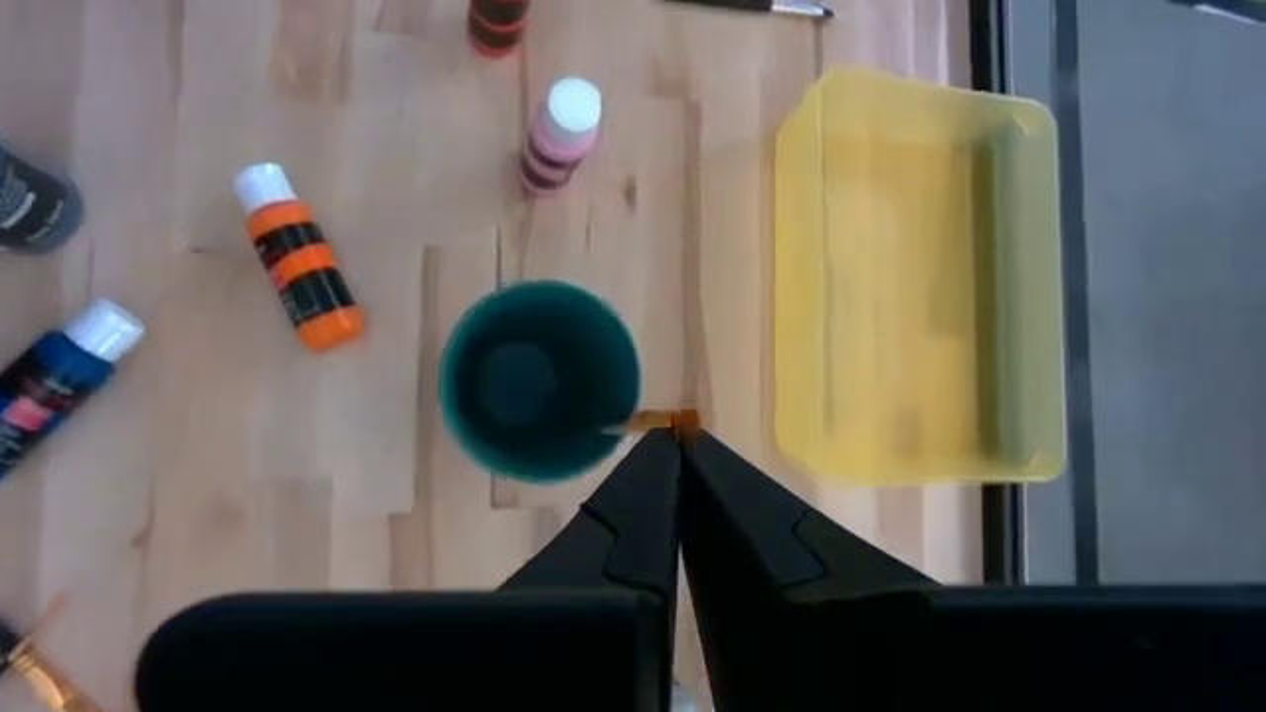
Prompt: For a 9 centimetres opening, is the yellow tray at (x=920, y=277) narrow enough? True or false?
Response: False

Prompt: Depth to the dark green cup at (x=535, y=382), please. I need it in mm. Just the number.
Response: 388

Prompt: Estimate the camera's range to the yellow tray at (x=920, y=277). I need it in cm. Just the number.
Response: 47.6

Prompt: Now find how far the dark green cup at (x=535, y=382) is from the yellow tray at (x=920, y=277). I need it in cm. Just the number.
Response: 29.6

